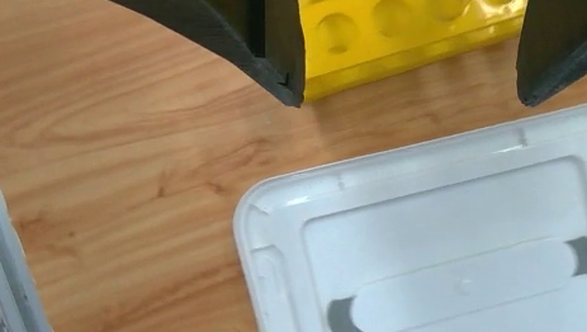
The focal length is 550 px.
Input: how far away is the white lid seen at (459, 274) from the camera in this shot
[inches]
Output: 15.0 inches.
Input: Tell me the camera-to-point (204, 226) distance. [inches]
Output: 15.7 inches.
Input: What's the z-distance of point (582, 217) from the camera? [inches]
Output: 14.7 inches.
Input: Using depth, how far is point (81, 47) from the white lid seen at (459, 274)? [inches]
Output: 12.1 inches.
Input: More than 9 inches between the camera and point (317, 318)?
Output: Yep.
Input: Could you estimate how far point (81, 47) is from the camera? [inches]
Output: 15.9 inches.
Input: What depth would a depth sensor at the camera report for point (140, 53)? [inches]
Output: 15.8 inches.
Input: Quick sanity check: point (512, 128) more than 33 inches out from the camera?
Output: Nope.
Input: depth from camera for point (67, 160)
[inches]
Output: 16.0 inches.
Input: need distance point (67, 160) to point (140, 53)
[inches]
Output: 3.5 inches.
